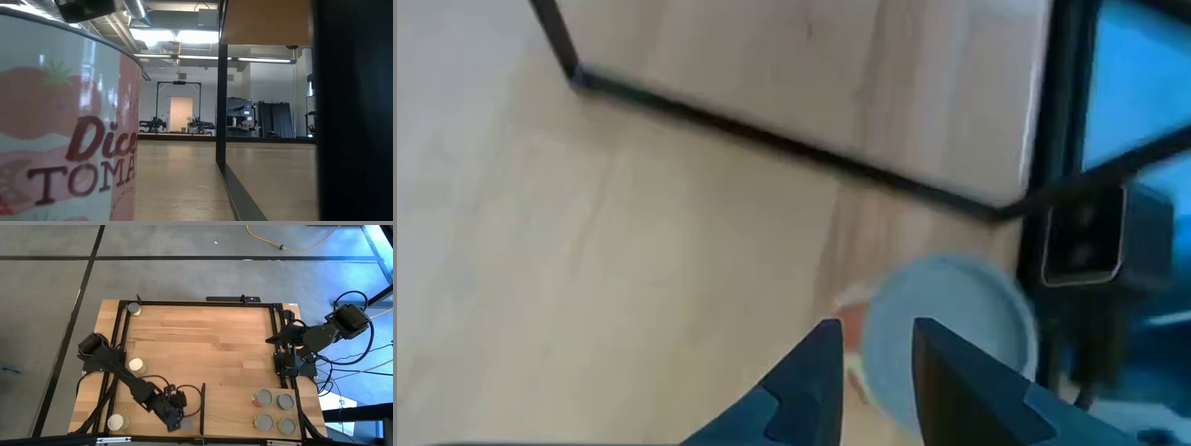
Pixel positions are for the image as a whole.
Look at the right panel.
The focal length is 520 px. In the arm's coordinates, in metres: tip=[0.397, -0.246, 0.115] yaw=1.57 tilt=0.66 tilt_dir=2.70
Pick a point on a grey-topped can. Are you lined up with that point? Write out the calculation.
Grey-topped can: at (966, 313)
Spot straight below the gripper: (764, 360)
Offset right in the picture ~ 0.059 m
Offset up in the picture ~ 0.014 m
Picture right, in the arm's axes = (cos(yaw), sin(yaw)) = (cos(1.57), sin(1.57)) = (0.001, 1.000)
Picture up, in the arm's axes = (-sin(yaw), cos(yaw)) = (-1.000, 0.001)
Move = offset right * picture right + offset up * picture up = 0.059 * (0.001, 1.000) + 0.014 * (-1.000, 0.001) = (-0.014, 0.059) m
Target = tip + move = (0.397, -0.246) + (-0.014, 0.059) = (0.383, -0.187) m
Distance to move = sqrt((-0.014)**2 + 0.059**2) = 0.061 m
Lined up (within 0.02 m)? 0.061 >= 0.02, so no
